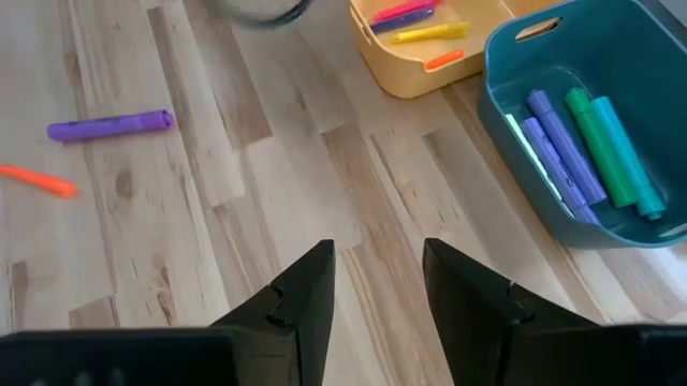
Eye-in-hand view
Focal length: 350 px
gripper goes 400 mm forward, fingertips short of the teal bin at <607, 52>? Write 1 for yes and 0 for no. 0
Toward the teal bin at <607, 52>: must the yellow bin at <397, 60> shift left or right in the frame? right
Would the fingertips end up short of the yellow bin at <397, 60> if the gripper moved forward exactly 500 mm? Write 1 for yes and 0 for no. 0
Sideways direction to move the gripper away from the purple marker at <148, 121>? right
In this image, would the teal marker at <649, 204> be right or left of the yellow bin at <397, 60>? right
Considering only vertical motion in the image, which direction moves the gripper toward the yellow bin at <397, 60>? up
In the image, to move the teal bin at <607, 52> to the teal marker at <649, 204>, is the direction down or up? down
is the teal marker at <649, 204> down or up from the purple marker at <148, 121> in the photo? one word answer down
